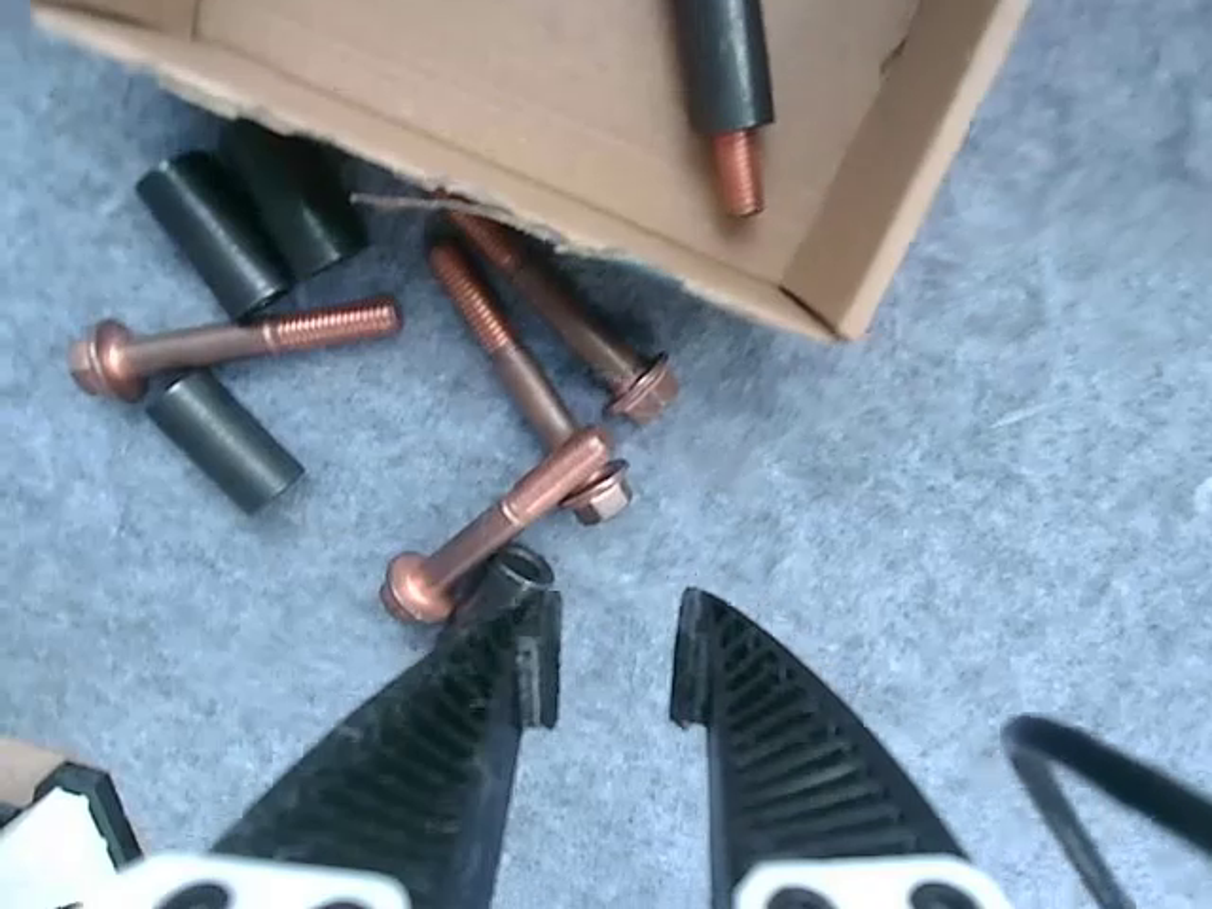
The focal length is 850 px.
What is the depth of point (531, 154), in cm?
19.2
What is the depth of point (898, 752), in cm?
24.2
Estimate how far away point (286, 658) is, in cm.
23.6
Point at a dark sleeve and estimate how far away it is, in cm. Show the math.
Pixel: (722, 74)
Edges: (683, 69), (768, 58)
Apparent size = √((768 − 683)² + (69 − 58)²) = 86 px
Real size ≈ 1.8 cm
Distance = focal length × real size / apparent size = 850 × 1.8 / 86 = 17.8 cm
